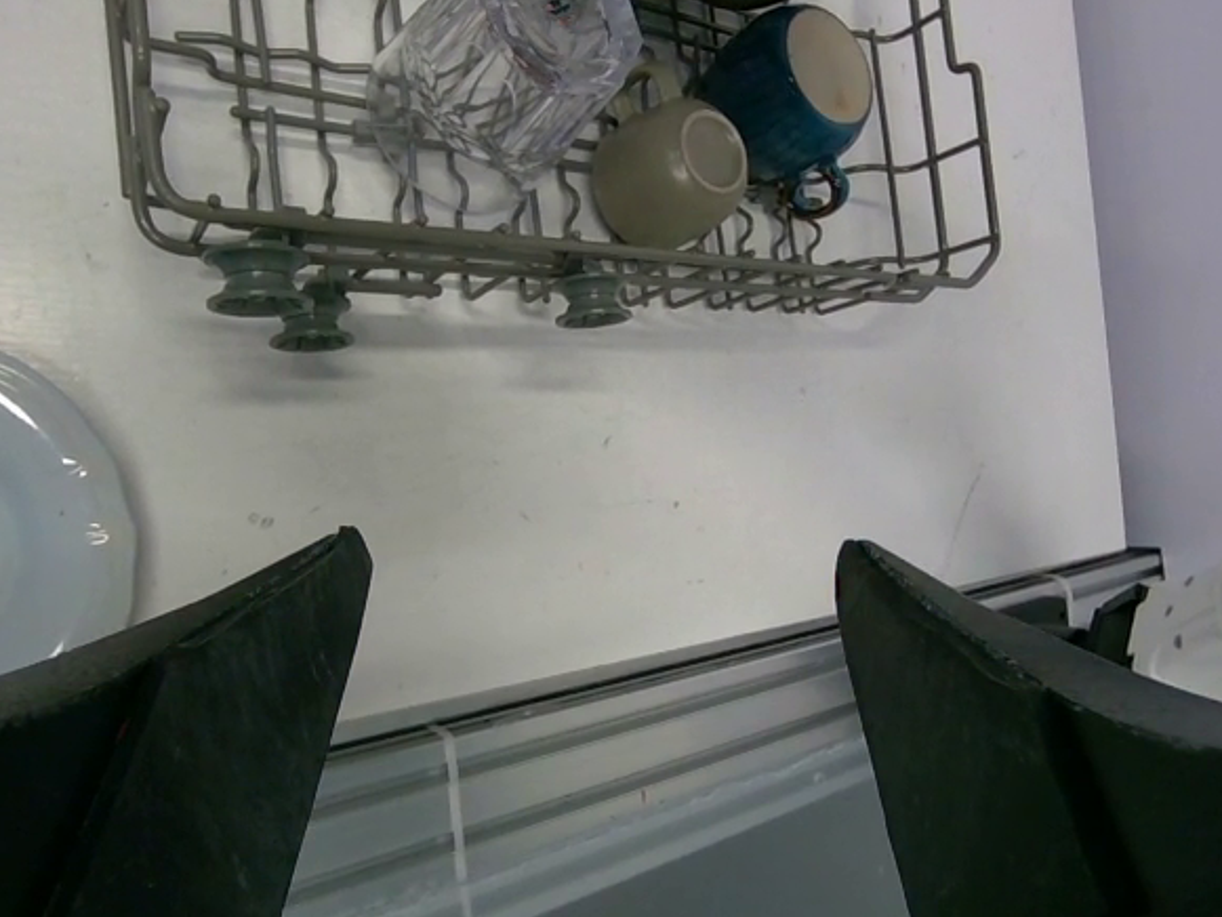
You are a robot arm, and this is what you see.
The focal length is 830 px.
Operator: How much jaw opening does the beige cup seen at (669, 171) require in cm? Digits only.
Robot: 7.3
Operator: The pale plate seen at (49, 533) and the beige cup seen at (669, 171): which of them is farther from the lens?
Robot: beige cup
Operator: What distance separates the blue mug seen at (791, 80) from the camera in cm? Digits only.
Robot: 40.5
Operator: Tell me the distance between the pale plate seen at (49, 533) and the beige cup seen at (669, 171). Give it in cm. Digits only.
Robot: 28.2
